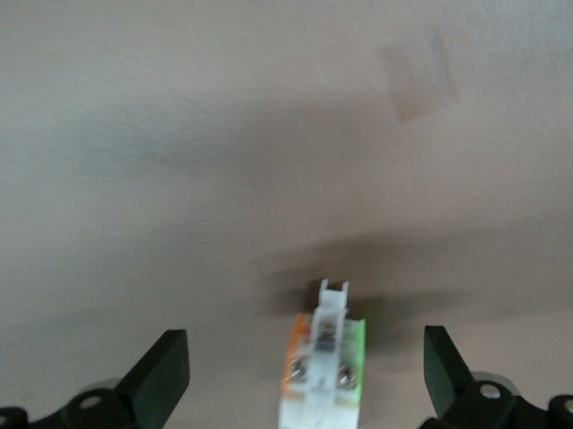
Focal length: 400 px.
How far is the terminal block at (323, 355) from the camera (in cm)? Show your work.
Actual size ~ 2.9 cm
Edges: (287, 352), (363, 360)
Apparent size = sqrt((363 - 287)**2 + (360 - 352)**2) = 76 px
Distance = focal length * actual size / apparent size = 400 * 2.9 / 76 = 15.3 cm
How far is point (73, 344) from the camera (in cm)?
19.1
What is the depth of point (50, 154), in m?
0.165
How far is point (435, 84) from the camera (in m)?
0.145
